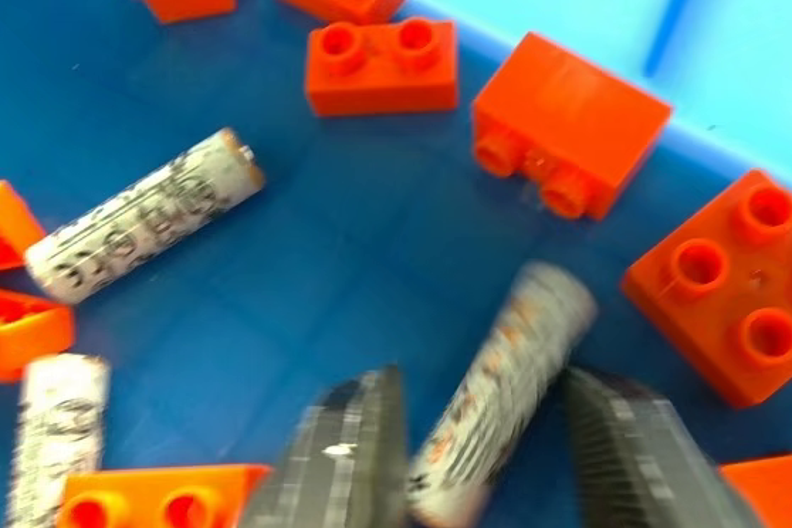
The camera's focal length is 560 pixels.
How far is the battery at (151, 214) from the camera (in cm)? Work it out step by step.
Actual size ≈ 4.8 cm
Edges: (39, 283), (252, 153)
Apparent size = √((252 - 39)² + (283 - 153)²) = 250 px
Depth = focal length × actual size / apparent size = 560 × 4.8 / 250 = 10.8 cm
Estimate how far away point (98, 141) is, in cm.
12.6
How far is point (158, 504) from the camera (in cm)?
8.7
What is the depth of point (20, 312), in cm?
11.0
